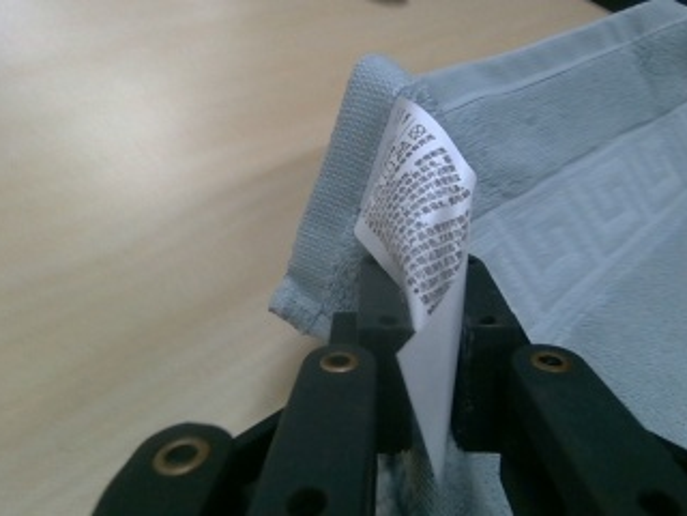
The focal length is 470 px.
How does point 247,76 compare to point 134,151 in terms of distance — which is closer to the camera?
point 134,151

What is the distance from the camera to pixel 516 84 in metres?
0.169

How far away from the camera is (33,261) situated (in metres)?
0.174

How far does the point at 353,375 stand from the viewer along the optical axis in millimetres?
69

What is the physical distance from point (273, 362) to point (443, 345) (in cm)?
9.7

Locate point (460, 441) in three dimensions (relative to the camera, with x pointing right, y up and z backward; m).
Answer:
(0.020, -0.032, -0.080)

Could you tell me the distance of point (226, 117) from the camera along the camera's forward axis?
0.809ft

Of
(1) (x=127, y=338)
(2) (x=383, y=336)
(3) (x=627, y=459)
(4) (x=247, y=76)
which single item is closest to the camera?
(3) (x=627, y=459)

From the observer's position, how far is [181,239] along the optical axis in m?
0.192

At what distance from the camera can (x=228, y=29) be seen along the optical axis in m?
0.305

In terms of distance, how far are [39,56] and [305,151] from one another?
0.480 feet

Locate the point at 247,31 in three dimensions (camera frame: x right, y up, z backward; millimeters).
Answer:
(-62, 148, -307)

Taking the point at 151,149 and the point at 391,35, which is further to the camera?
the point at 391,35

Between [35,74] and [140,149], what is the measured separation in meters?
0.075

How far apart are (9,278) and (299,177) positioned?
0.121 metres

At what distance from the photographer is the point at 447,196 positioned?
0.281 feet

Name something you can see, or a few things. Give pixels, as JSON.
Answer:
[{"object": "towel", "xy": [606, 216]}]

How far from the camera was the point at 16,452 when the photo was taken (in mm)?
135
